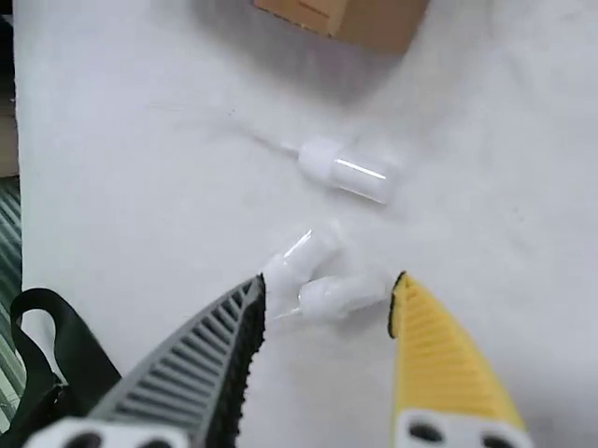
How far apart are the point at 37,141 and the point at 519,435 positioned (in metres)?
0.47

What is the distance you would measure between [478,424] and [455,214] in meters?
0.11

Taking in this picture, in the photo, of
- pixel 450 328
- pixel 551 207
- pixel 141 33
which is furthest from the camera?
pixel 141 33

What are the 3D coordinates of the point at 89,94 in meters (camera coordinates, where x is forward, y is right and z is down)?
(0.336, -0.166, -0.105)

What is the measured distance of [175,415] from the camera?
8.0 centimetres

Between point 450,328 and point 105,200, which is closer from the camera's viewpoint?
point 450,328

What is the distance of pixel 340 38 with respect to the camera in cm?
14.0

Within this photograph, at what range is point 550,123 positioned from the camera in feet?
0.48

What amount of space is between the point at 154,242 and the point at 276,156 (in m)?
0.14

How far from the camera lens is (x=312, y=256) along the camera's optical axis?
0.688ft

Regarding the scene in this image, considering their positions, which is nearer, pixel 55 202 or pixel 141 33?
pixel 141 33

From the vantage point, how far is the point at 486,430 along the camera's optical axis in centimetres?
7.5

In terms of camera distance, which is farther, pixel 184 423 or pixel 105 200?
pixel 105 200

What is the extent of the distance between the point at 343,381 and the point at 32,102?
389 mm

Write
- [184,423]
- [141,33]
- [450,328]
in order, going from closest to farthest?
1. [184,423]
2. [450,328]
3. [141,33]

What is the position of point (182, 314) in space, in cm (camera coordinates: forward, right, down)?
(31.5, -8.6, 6.5)

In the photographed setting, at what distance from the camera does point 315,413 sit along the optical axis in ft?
0.81

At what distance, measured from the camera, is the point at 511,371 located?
17.0cm

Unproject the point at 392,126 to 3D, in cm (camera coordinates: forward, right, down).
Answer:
(18.1, 4.1, -4.3)

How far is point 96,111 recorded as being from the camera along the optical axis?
0.33 m

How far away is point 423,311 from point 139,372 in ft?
0.24

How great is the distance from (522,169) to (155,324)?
29.1 centimetres

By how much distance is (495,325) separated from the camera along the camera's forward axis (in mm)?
170
